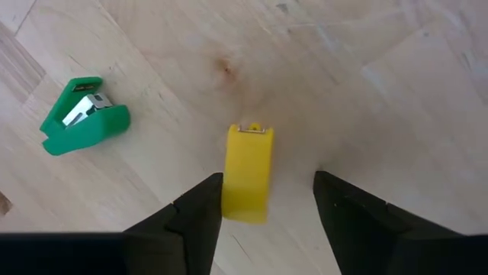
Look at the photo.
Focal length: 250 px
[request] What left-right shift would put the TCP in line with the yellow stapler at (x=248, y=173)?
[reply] Around 0.009 m left.
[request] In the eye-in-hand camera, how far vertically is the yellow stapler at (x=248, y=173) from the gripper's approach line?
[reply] 0.013 m up in the wrist view.
